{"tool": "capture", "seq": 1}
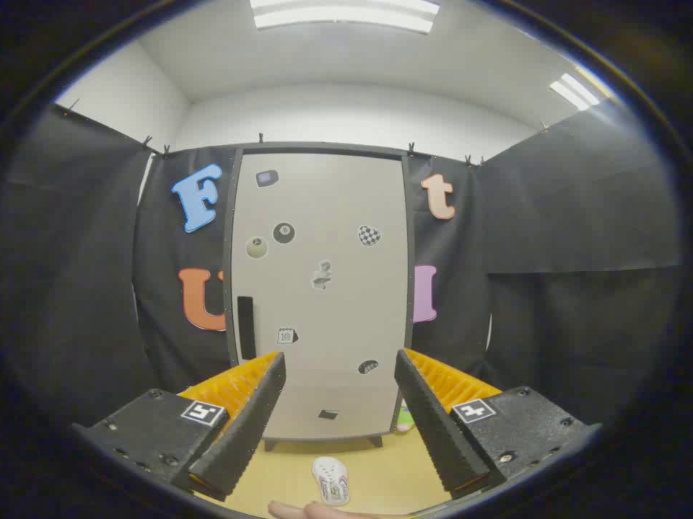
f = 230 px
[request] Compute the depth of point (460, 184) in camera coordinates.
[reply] The camera is 115.6 cm from point (460, 184).
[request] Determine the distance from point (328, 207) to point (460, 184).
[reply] Estimated: 103.7 cm.
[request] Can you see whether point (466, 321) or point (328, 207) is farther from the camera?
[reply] Point (466, 321) is further.
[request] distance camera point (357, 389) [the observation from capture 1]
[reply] Estimated at 46.1 cm.
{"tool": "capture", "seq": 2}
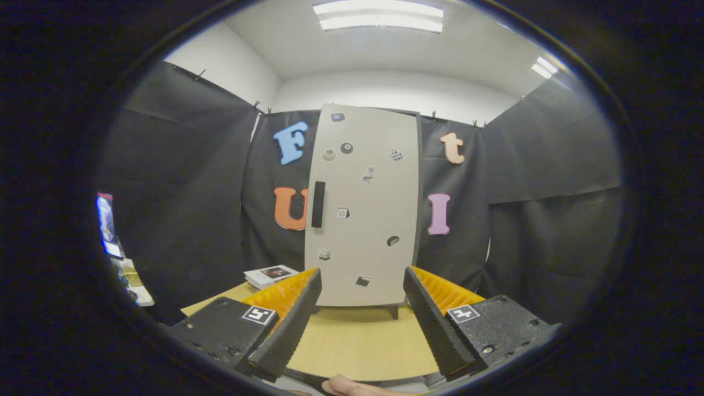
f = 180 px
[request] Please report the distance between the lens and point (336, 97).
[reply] Its depth is about 143.6 cm.
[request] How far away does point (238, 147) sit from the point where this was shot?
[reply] Depth: 100.4 cm.
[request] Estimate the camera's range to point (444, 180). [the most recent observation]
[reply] Close to 107.4 cm.
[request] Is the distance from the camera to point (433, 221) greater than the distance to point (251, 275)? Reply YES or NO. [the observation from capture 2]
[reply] YES
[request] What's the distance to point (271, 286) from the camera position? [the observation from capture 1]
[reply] Approximately 45.1 cm.
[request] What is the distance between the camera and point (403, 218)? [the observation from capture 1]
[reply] 50.3 cm, roughly.
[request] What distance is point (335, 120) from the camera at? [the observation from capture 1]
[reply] Close to 132.9 cm.
